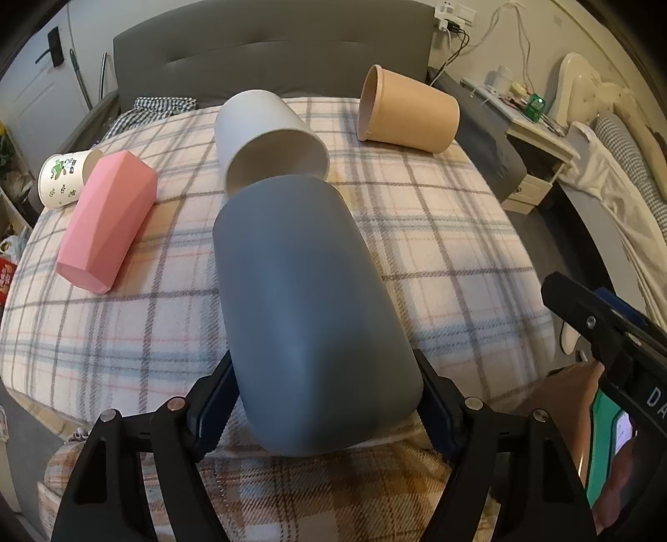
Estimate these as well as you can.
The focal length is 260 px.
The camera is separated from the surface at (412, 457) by 11.7 cm.
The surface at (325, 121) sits 25.8 cm from the camera.
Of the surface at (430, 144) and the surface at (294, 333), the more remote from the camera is the surface at (430, 144).
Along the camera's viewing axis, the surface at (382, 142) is 24.2 cm out.
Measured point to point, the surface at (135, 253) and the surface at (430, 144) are 28.4 cm apart.
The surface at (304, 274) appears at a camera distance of 8.2 cm.
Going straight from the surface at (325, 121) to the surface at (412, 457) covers 32.7 cm.
